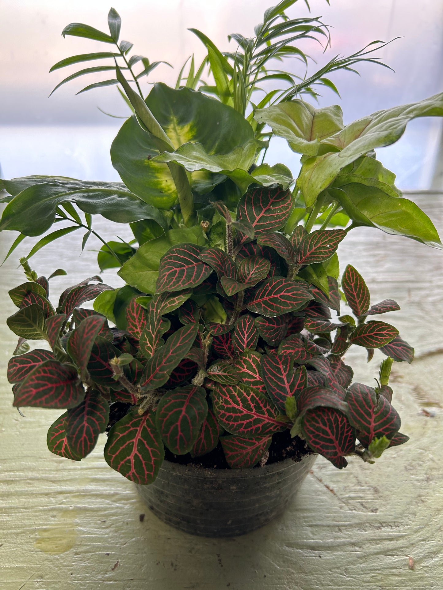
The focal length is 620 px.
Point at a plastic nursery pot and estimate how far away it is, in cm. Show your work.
Pixel: (224, 496)
Endpoints: (146, 503), (299, 487)
Size in the image = √((299 − 146)² + (503 − 487)²) = 154 px
Physical size ≈ 10.3 cm
Distance from the camera = focal length × physical size / size in the image = 620 × 10.3 / 154 = 41.5 cm
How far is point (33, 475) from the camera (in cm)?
50.8
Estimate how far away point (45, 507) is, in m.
0.481
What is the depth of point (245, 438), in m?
0.377
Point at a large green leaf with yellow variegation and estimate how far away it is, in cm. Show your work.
Pixel: (179, 130)
Endpoints: (120, 176), (231, 108)
Size in the image = √((231 − 120)² + (176 − 108)²) = 130 px
Physical size ≈ 8.6 cm
Distance from the camera = focal length × physical size / size in the image = 620 × 8.6 / 130 = 41.0 cm
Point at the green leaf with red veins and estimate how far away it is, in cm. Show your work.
Pixel: (135, 448)
Endpoints: (131, 410), (139, 483)
Size in the image = √((139 − 131)² + (483 − 410)²) = 73 px
Physical size ≈ 4.2 cm
Distance from the camera = focal length × physical size / size in the image = 620 × 4.2 / 73 = 35.7 cm
